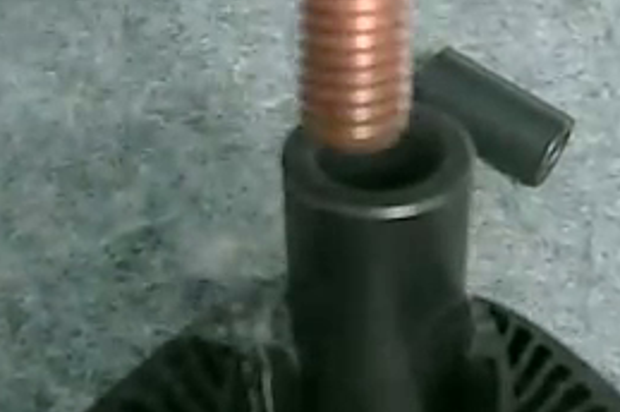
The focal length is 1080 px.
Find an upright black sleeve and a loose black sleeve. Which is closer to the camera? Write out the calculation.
Upright black sleeve: pixel (374, 291), depth ~ 10.4 cm
Loose black sleeve: pixel (503, 116), depth ~ 23.5 cm
Depths: 10.4 < 23.5
Closer: upright black sleeve
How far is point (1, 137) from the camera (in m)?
0.228
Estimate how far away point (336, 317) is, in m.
0.107
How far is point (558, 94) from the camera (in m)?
0.259
